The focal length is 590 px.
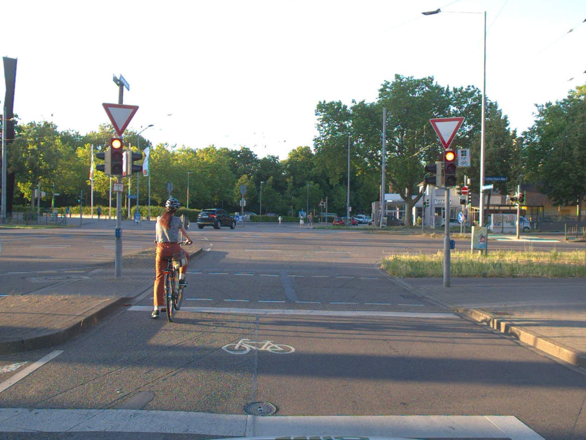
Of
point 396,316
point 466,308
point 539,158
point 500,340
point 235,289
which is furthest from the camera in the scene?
point 539,158

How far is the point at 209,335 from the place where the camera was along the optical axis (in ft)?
25.7

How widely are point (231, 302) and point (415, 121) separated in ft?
184

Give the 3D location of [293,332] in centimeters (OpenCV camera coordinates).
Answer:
(1, 149, 826)

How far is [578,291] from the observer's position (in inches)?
504

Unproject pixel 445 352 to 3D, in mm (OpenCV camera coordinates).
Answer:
(1842, 1522, 7145)

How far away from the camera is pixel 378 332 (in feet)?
27.2

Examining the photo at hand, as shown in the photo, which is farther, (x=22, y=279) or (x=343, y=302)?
(x=22, y=279)

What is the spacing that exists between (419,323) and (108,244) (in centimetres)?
1967

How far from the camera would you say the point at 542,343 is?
761cm

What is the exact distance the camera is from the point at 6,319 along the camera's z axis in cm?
764

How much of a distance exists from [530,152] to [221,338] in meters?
68.2

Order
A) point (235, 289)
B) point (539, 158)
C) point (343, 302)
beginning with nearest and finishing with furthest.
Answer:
point (343, 302) < point (235, 289) < point (539, 158)

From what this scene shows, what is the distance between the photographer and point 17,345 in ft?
21.6

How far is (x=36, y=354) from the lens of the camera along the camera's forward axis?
659 cm

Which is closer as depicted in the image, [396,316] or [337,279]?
[396,316]

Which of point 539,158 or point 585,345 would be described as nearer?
point 585,345

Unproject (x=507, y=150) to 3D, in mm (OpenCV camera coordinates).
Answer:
(21286, -6571, 58730)

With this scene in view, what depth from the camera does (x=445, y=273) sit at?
54.3 ft

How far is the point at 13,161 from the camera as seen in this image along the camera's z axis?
58.6m

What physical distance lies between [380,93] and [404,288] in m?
57.4

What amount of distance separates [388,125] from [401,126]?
100 inches

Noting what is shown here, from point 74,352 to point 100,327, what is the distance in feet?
5.33
